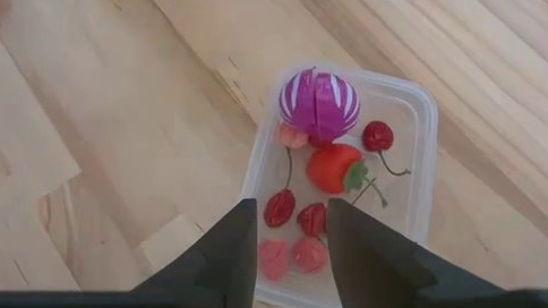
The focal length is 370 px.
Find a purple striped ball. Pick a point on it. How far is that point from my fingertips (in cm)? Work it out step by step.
Where the fingertips would meet: at (298, 210), depth ≈ 10.9 cm
Purple striped ball: at (320, 103), depth ≈ 23.9 cm
Ahead = object depth − fingertip depth = 23.9 − 10.9 = 13.0 cm
Right of the fingertips ≈ 2.7 cm
Down from the fingertips ≈ -4.7 cm
Straight-line distance = √(ahead² + right² + down²) = √(13.0² + 2.7² + (-4.7)²) = 14.1 cm
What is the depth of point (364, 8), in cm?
36.0
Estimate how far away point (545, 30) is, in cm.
35.5
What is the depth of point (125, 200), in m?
0.298
